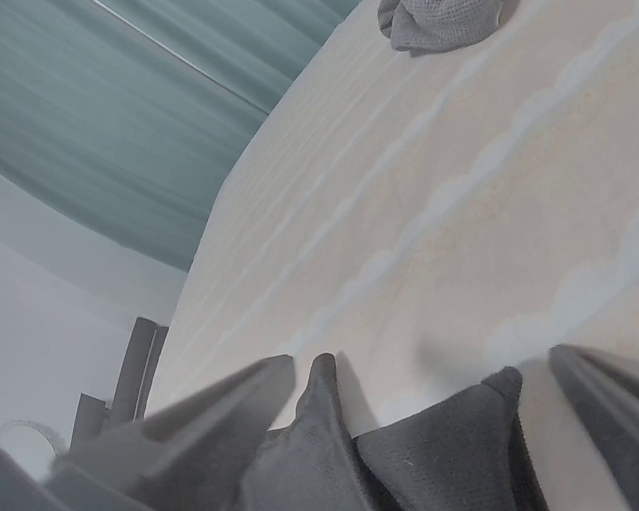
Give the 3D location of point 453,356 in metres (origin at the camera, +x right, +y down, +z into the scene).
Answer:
(0.047, 0.039, 0.107)

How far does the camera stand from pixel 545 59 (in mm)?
107

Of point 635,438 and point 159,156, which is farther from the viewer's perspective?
point 159,156

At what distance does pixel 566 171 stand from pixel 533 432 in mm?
91

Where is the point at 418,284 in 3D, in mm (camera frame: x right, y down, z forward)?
(44, 14, 137)

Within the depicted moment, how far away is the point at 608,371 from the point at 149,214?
2524 millimetres

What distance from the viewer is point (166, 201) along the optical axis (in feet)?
6.871

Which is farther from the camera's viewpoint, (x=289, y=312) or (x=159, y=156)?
(x=159, y=156)

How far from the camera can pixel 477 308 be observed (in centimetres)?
10.5

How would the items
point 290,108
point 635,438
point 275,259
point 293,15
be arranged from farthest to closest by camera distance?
point 293,15
point 290,108
point 275,259
point 635,438

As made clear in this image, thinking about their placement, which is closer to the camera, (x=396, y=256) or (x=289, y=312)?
(x=396, y=256)

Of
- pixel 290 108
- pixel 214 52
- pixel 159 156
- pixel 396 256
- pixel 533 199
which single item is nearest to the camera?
pixel 533 199

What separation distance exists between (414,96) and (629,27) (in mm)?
157

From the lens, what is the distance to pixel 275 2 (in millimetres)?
1109

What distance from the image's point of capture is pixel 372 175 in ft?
0.704

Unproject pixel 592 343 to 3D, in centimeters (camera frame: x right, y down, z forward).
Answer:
(7.4, 2.9, 6.6)

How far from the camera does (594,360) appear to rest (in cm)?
6.3

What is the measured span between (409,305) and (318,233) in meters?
0.131

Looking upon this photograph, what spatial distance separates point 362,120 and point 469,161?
16.9 centimetres

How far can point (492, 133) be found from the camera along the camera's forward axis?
0.413ft

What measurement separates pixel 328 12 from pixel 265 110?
57.8 cm

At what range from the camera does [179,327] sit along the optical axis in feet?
2.734

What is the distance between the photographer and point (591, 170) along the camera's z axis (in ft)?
0.254
